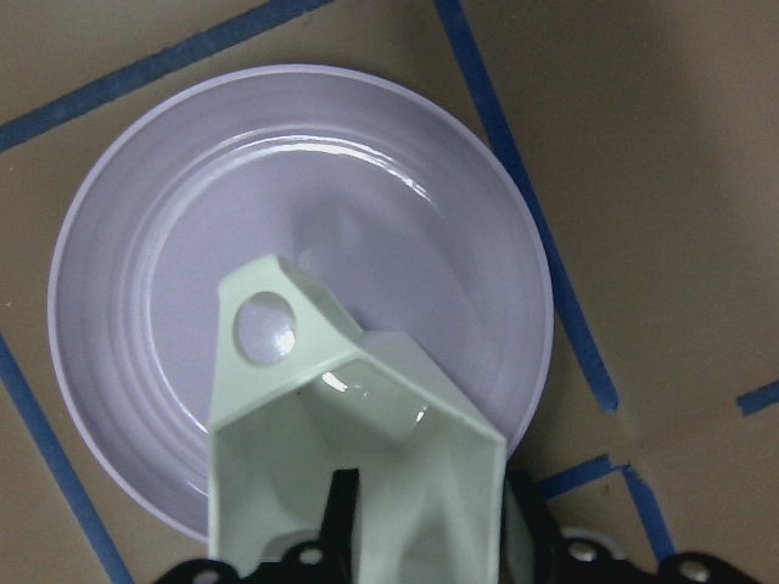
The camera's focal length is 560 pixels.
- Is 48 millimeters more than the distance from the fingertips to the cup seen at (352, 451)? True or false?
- False
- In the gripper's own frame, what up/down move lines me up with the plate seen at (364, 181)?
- 96 millimeters up
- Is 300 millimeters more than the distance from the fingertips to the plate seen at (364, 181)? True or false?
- True
